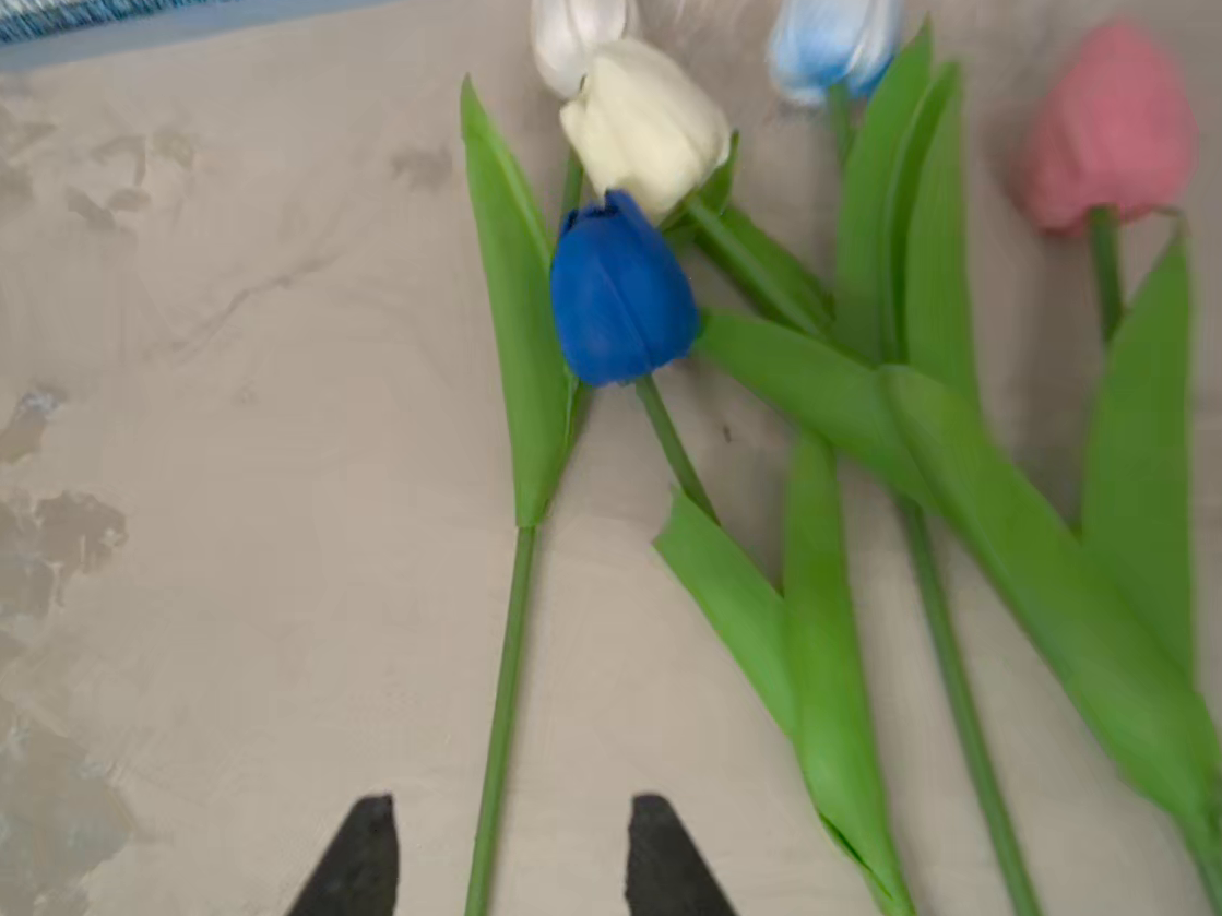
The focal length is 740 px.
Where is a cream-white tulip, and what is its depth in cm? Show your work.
Pixel: (649, 134)
Edge pixels: (585, 75), (696, 186)
Size in pixels = sqrt((696 - 585)**2 + (186 - 75)**2) = 157 px
Actual size ~ 3.9 cm
Distance from the camera = focal length * actual size / size in pixels = 740 * 3.9 / 157 = 18.4 cm
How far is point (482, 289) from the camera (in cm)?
23.5
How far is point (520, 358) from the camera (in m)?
0.204
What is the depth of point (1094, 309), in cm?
18.9
